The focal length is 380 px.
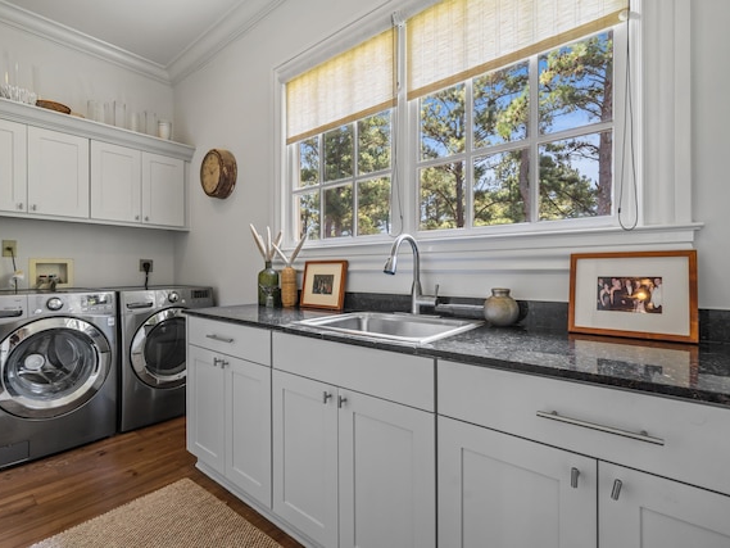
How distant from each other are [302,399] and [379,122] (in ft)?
4.96

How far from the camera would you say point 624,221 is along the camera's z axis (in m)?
1.33

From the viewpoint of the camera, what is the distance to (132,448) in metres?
2.30

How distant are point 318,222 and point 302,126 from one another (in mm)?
620

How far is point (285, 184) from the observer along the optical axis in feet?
8.18

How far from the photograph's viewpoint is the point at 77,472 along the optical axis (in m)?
2.02

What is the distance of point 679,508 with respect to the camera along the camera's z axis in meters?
0.76

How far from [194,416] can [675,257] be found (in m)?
2.16

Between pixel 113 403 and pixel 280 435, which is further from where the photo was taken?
pixel 113 403

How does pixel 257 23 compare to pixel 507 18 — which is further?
pixel 257 23

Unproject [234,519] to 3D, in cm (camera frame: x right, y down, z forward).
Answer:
(-57, 107, 164)

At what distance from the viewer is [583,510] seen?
0.85 meters

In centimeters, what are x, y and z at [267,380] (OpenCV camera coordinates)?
(-40, 44, 157)

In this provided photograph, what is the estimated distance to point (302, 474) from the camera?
144 cm

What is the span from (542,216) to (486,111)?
55 cm

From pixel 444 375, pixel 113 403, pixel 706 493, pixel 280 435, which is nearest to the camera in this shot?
pixel 706 493

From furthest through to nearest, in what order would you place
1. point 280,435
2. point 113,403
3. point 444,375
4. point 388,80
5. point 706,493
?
point 113,403 → point 388,80 → point 280,435 → point 444,375 → point 706,493

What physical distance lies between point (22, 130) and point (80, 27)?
955mm

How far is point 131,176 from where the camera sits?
288 centimetres

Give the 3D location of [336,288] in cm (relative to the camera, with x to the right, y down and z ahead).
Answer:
(-16, 8, 211)

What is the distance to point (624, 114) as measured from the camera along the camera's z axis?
1328 millimetres

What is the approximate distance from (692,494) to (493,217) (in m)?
1.19

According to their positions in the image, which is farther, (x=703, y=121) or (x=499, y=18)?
(x=499, y=18)
